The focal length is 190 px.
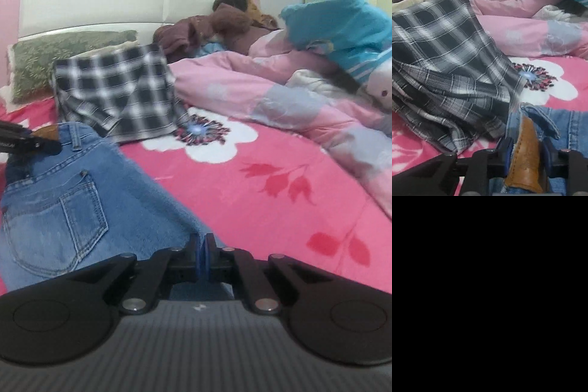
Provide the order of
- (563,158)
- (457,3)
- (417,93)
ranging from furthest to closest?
(457,3) > (417,93) > (563,158)

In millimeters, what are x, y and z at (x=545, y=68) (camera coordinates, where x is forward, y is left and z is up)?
(473, -144, 79)

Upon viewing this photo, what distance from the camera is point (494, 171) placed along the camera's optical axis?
92 mm

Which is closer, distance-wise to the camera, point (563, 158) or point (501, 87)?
point (563, 158)

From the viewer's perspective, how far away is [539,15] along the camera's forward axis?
660 mm

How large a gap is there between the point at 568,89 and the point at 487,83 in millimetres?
218

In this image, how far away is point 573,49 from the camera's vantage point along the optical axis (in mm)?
574

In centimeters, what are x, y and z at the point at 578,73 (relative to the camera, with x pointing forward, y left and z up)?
(47.1, -23.9, 6.7)

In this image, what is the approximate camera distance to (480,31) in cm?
36.1

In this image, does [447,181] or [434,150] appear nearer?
[447,181]

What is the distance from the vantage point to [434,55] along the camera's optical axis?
9.68 inches

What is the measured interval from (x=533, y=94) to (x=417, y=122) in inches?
8.90

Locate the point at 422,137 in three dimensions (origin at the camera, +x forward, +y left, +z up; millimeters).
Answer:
(217, 84, -47)

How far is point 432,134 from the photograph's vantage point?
0.214 meters

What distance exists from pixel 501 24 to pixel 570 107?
301 mm

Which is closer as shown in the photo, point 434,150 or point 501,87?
point 434,150

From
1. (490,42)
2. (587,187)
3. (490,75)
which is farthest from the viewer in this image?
(490,42)

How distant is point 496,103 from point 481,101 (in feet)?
0.069

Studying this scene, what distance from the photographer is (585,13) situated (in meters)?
0.669

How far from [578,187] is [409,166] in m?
0.178

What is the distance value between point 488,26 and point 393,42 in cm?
32.8

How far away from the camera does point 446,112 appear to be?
214 mm

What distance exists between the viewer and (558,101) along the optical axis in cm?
34.0
